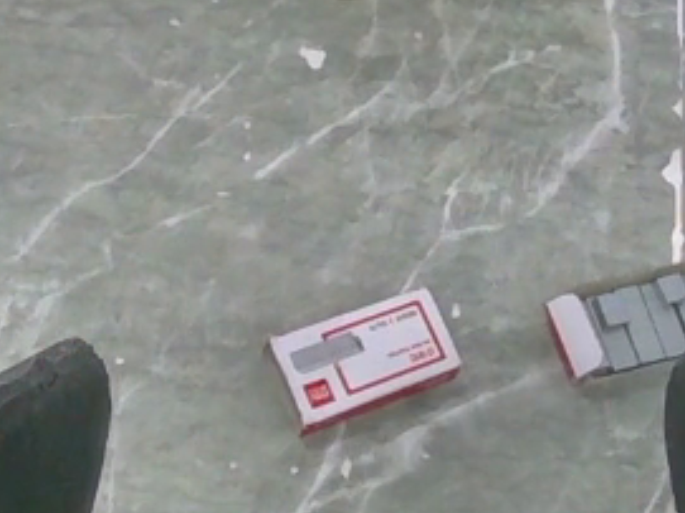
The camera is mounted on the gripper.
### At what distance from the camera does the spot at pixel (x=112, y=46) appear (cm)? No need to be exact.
Around 49 centimetres.

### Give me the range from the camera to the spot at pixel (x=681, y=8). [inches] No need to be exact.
I'd say 22 inches.

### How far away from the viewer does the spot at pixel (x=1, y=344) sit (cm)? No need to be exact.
Looks like 42 centimetres.

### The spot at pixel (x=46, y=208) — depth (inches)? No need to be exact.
About 18 inches from the camera.

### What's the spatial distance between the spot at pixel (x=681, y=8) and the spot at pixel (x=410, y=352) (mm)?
Approximately 255 millimetres.

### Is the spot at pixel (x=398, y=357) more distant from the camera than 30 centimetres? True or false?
True

